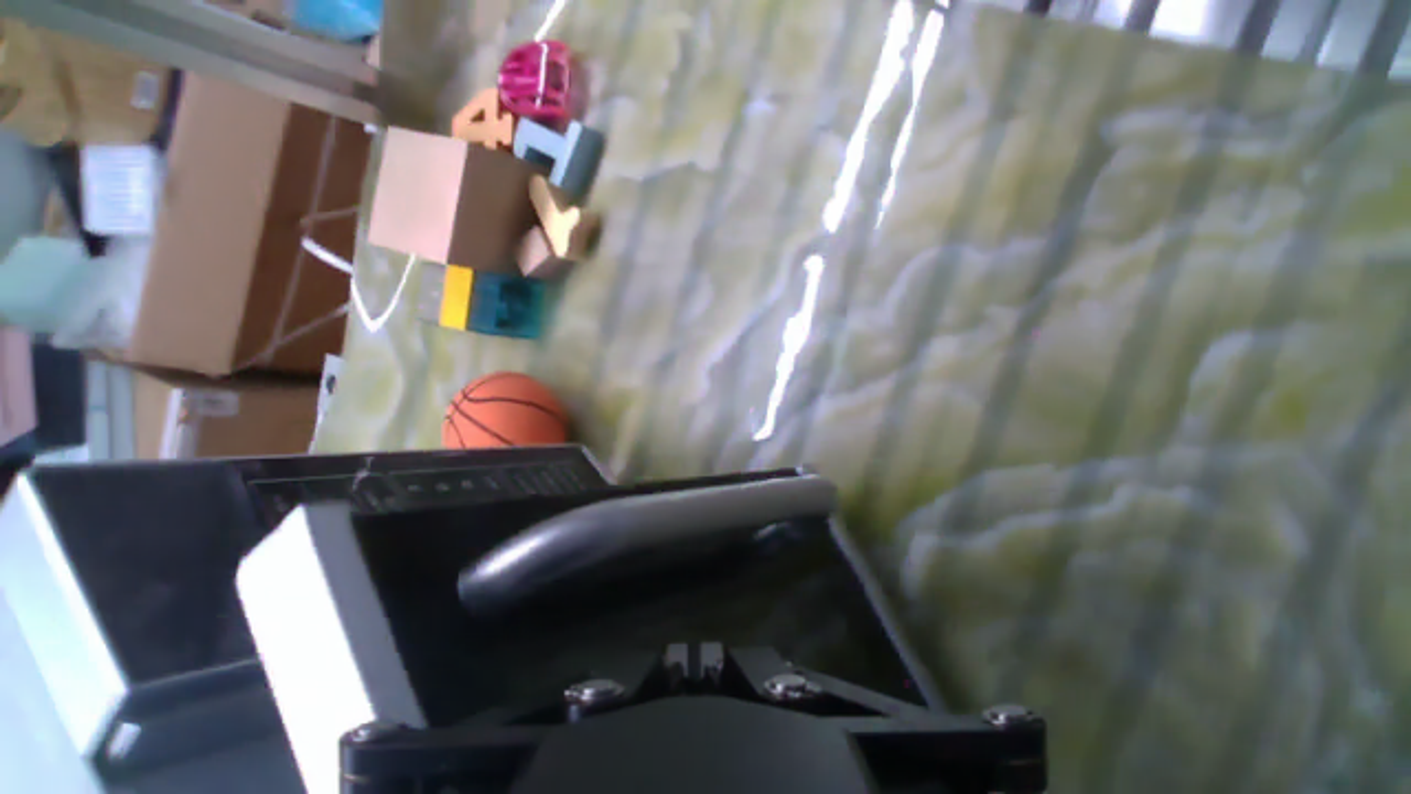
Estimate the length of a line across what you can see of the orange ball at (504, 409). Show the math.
Physical size ≈ 5.5 cm
Endpoints: (447, 413), (561, 407)
Size in the image = sqrt((561 - 447)^2 + (413 - 407)^2) = 114 px
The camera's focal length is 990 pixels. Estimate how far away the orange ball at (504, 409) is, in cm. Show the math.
Distance from the camera = focal length * physical size / size in the image = 990 * 5.5 / 114 = 47.8 cm
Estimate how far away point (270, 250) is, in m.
1.667
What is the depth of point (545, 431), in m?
0.485
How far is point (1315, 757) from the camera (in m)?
0.340
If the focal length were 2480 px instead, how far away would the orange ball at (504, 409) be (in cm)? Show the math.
Distance from the camera = focal length * physical size / size in the image = 2480 * 5.5 / 114 = 119.6 cm
